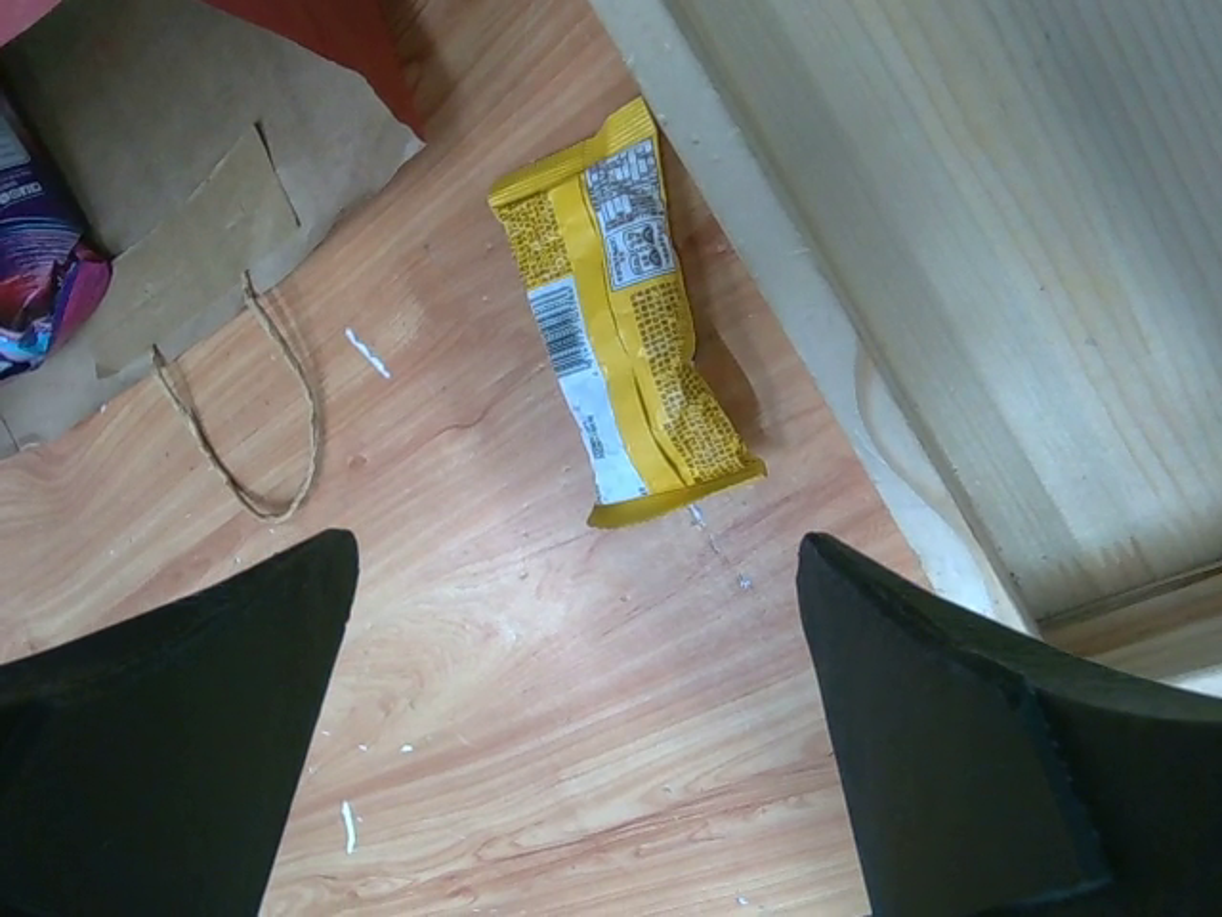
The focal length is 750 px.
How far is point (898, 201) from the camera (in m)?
0.215
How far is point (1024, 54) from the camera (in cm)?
19.6
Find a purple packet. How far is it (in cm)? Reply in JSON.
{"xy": [52, 276], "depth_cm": 31.2}
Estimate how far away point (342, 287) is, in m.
0.291
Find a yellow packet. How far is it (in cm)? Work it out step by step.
Pixel: (583, 211)
Edge pixels: (565, 149), (680, 505)
Apparent size = √((680 − 565)² + (505 − 149)²) = 374 px
True size ≈ 12.3 cm
Distance from the camera = focal length × true size ÷ apparent size = 750 × 12.3 ÷ 374 = 24.7 cm
